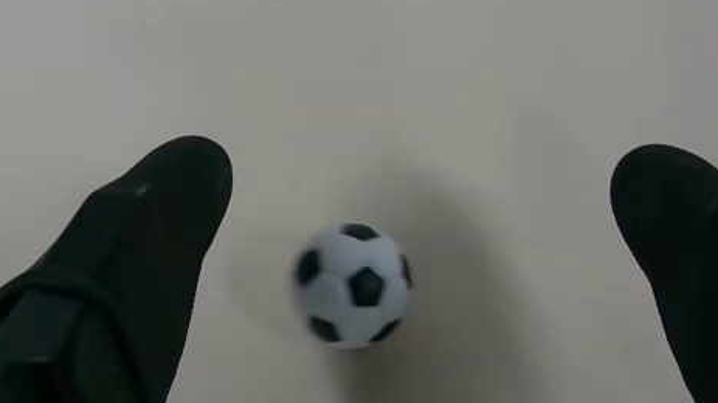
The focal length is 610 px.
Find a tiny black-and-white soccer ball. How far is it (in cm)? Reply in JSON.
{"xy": [352, 287], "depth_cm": 11.0}
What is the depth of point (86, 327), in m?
0.061
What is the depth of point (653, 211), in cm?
9.0
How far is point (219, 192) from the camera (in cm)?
9.8
